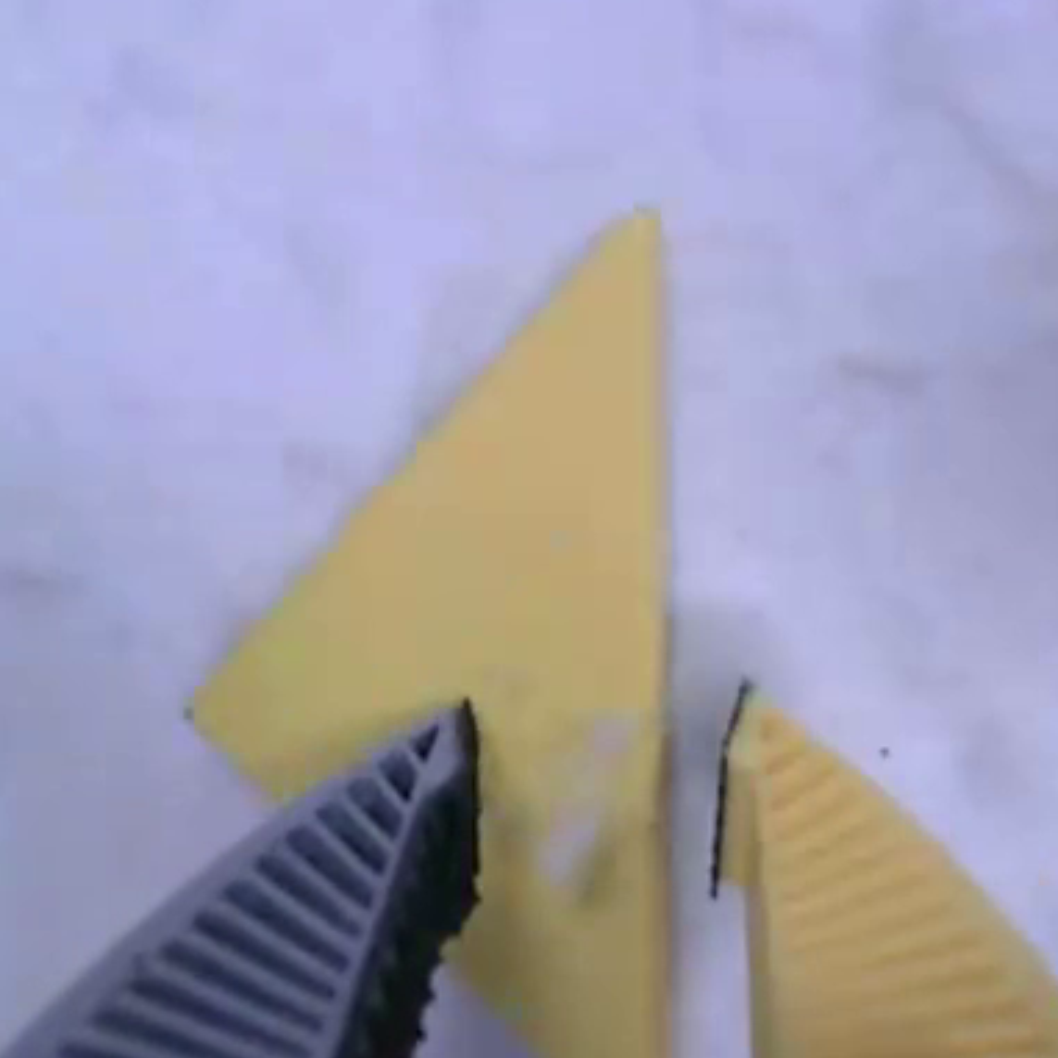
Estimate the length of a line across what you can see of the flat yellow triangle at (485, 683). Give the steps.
Actual size ~ 5.0 cm
Edge pixels: (198, 685), (667, 682)
Size in the image = sqrt((667 - 198)**2 + (685 - 682)**2) = 469 px
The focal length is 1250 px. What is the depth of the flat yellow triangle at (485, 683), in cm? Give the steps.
Depth = focal length * actual size / size in the image = 1250 * 5.0 / 469 = 13.3 cm
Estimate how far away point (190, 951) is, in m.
0.092
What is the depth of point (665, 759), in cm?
12.4
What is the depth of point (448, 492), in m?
0.122
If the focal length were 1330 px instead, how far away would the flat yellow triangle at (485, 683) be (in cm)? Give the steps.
Depth = focal length * actual size / size in the image = 1330 * 5.0 / 469 = 14.2 cm
